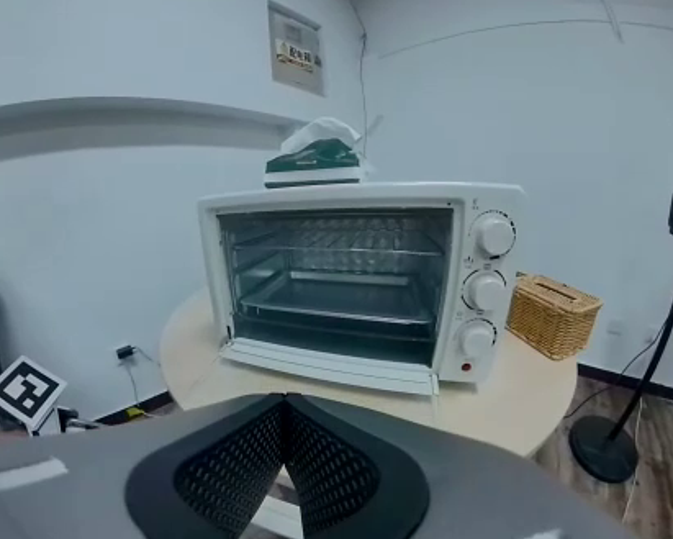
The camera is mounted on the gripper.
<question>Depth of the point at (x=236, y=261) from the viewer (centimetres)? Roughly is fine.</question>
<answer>I'd estimate 38 cm.</answer>
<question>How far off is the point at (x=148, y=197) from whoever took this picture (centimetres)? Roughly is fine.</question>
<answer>Looks like 85 cm.</answer>
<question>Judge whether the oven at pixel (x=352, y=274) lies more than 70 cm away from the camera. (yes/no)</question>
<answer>No</answer>
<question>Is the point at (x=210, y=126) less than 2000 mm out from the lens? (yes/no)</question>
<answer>Yes</answer>
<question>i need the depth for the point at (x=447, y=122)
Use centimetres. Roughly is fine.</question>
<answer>The depth is 144 cm.</answer>
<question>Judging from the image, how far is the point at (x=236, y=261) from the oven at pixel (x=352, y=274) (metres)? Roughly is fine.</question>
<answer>Around 0.26 m.</answer>
